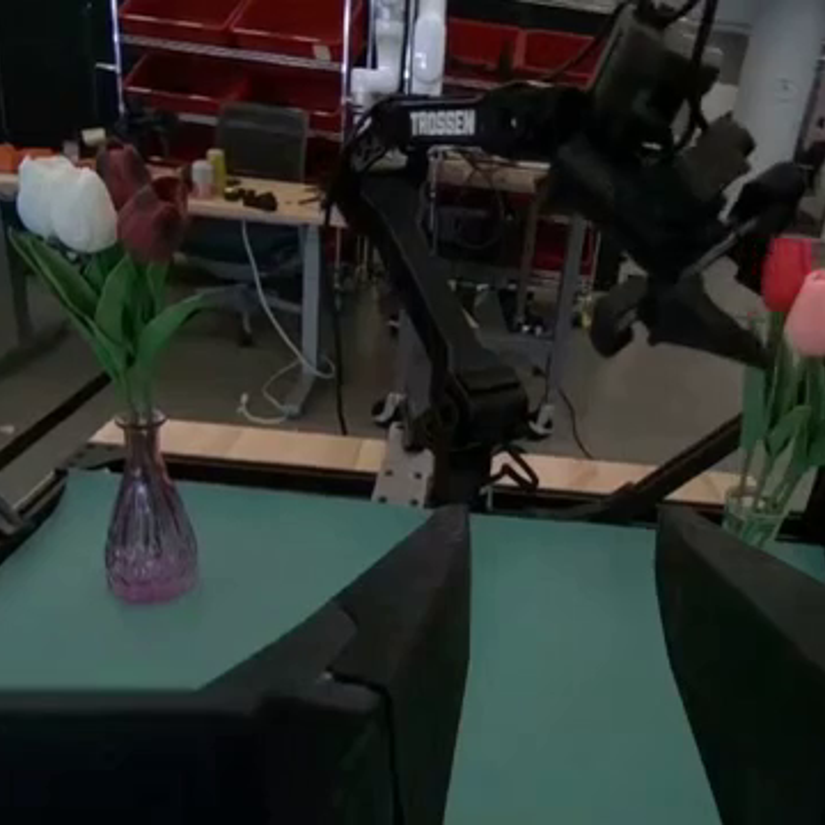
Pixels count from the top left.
(1) Which side of the white tulip located at (83, 216) would you tap to send it away from the middle of the picture, left or right?
Solution: right
(2) A crop window starts centred on the image; to bring it closer to the purple vase located at (150, 553), should it slide left or right?
Solution: left
